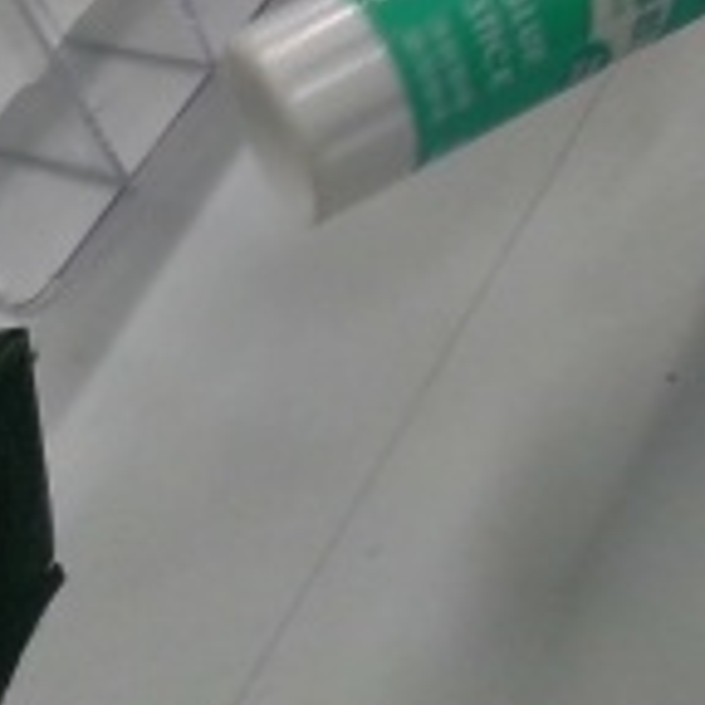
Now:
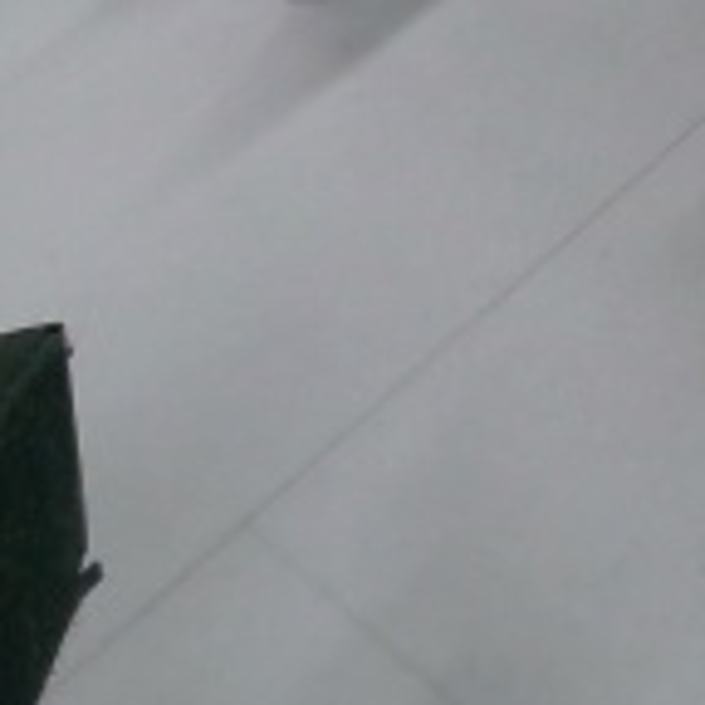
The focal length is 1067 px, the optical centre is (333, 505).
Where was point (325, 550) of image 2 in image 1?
out of view
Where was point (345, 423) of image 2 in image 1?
out of view
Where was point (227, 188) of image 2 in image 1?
out of view
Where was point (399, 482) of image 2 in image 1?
out of view
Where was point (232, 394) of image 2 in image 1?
out of view
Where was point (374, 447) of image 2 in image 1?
out of view
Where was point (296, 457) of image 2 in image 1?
out of view
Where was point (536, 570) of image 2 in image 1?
out of view
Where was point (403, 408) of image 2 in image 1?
out of view
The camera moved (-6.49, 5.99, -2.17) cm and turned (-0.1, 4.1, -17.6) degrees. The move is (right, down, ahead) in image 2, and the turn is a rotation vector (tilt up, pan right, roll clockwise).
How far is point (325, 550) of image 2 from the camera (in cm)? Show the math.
In image 1: out of view, so can't triangulate
Estimated depth ≈ 18.5 cm
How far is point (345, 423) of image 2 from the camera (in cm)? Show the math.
In image 1: out of view, so can't triangulate
Estimated depth ≈ 19.9 cm
